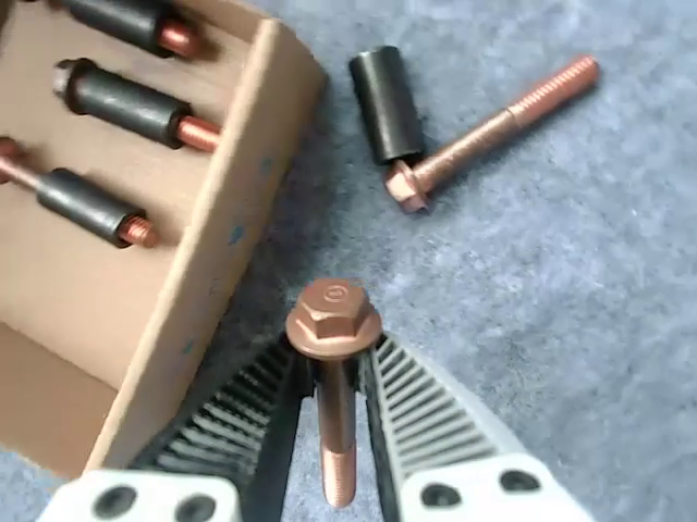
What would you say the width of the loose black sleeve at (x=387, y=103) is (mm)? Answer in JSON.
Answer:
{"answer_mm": 17}
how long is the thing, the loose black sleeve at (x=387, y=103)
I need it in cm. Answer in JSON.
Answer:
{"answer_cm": 3.5}
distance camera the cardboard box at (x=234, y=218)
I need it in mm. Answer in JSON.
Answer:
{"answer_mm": 151}
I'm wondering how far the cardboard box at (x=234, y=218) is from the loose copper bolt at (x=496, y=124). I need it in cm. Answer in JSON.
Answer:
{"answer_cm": 8.8}
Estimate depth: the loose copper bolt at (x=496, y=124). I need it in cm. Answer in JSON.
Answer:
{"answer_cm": 15.7}
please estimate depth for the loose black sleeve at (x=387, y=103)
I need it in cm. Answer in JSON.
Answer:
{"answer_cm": 15.7}
